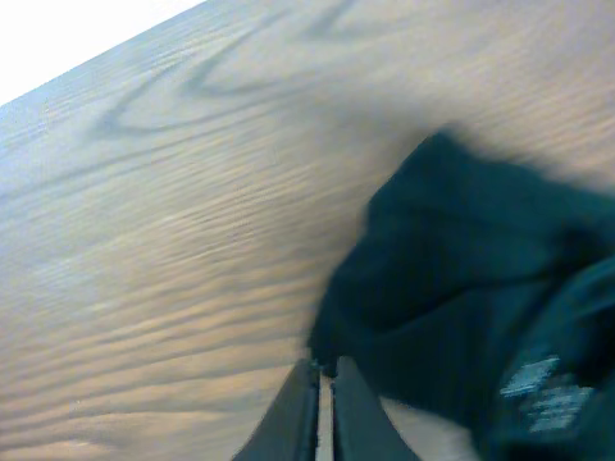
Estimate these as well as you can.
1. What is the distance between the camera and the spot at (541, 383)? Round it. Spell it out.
seven inches
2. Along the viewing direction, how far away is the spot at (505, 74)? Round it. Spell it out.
ten inches
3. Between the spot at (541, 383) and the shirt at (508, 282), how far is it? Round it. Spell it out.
two inches
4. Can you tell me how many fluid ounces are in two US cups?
Two US cups hold 16 US fluid ounces.
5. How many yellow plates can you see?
None
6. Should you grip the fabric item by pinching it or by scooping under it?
Pinching
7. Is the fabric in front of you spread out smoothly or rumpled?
It is rumpled, with visible creases and folds.
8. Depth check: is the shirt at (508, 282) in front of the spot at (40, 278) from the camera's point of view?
yes
